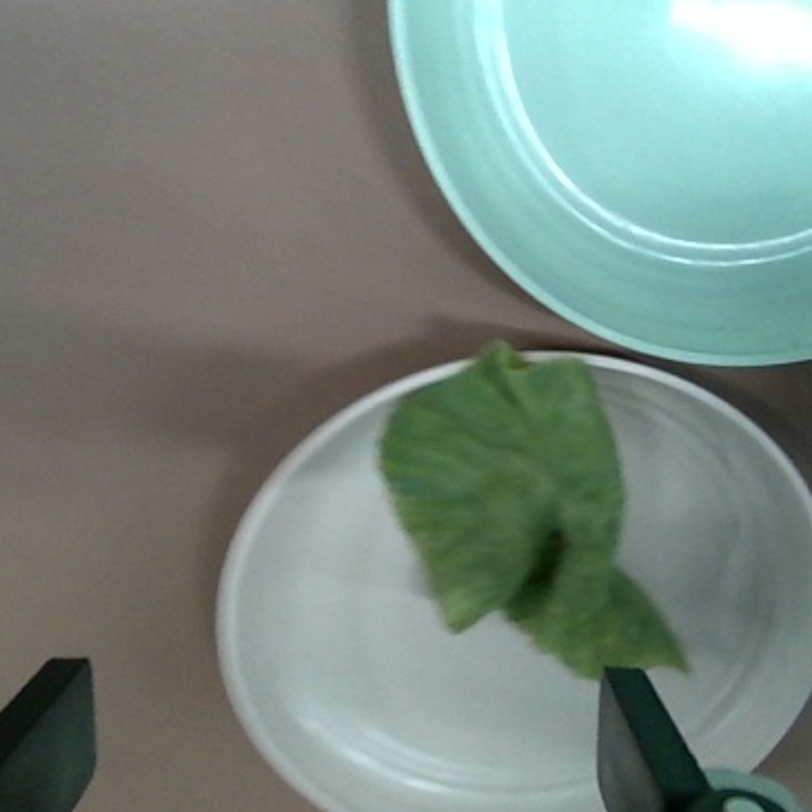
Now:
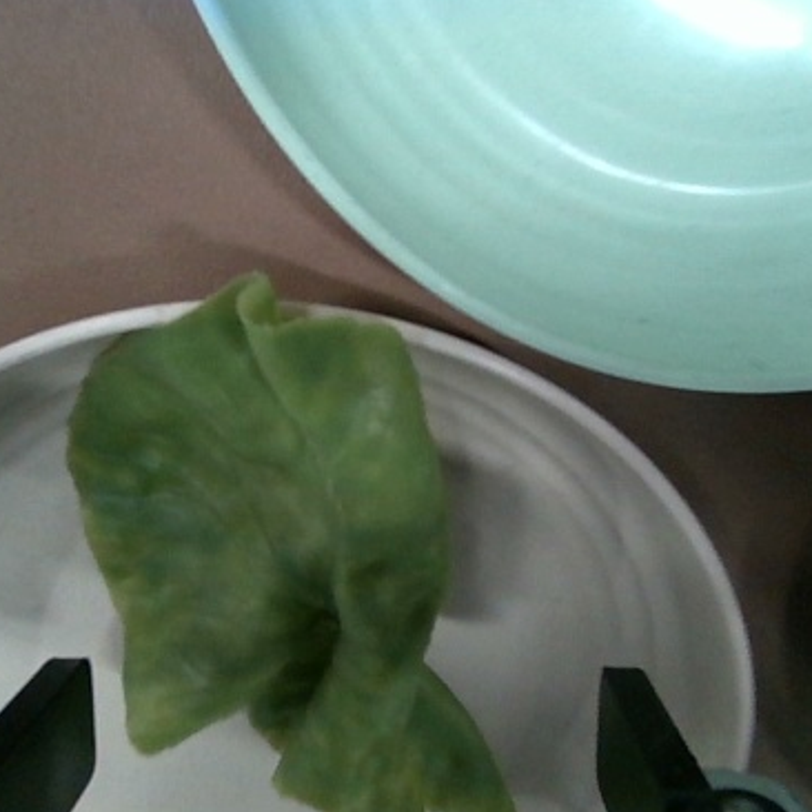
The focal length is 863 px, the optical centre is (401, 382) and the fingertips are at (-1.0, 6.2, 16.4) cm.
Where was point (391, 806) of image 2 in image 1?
[605, 654]
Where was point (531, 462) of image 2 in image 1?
[665, 424]
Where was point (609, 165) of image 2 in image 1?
[689, 240]
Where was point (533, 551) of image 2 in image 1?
[673, 480]
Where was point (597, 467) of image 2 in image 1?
[706, 420]
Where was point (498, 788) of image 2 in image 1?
[672, 642]
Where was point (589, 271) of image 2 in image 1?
[686, 306]
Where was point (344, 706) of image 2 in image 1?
[574, 586]
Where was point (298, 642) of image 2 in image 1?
[536, 555]
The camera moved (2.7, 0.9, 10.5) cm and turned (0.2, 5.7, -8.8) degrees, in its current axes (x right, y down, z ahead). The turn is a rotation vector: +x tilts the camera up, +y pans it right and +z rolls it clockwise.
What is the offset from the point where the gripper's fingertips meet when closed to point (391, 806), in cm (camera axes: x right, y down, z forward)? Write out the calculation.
Match in image 1: (605, 654)
Lens distortion: small
With the camera's turn undone = (605, 654) rotated by (-0.2, -5.7, 8.8) degrees = (473, 674)
Parallax in y = 674 - 806 = -132 px
Pixels from centre = 674 - 382 = 292 px
Depth = (focal length * move down - pixels from centre * move ahead) / parallax = (863 * 0.9 - 292 * 10.5) / (-132) = (776.7 - 3066) / (-132) = -2289.3 / (-132) = 17.3 cm
Right of the camera = (x - centre x) * depth / focal length = (391 - 401) * 17.3 / 863 = -0.2 cm
Down from the camera = (y - centre y) * depth / focal length = (806 - 382) * 17.3 / 863 = 8.5 cm
From the fingertips = (right, down, depth) - fingertips = (-0.2, 8.5, 17.3) - (-1.0, 6.2, 16.4) = (0.8, 2.3, 0.9) cm
Between the fingers? no
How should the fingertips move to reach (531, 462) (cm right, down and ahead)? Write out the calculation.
Match in image 1: (665, 424)
Lens distortion: small, but there's too little parallax to triangulate reliably
Depth by eye ≈ 16.4 cm
Right of the camera = (x - centre x) * depth / focal length = (531 - 401) * 16.4 / 863 = 2.5 cm
Down from the camera = (y - centre y) * depth / focal length = (462 - 382) * 16.4 / 863 = 1.5 cm
From the fingertips = (right, down, depth) - fingertips = (2.5, 1.5, 16.4) - (-1.0, 6.2, 16.4) = (3.5, -4.7, 0.0) cm
Between the fingers? no
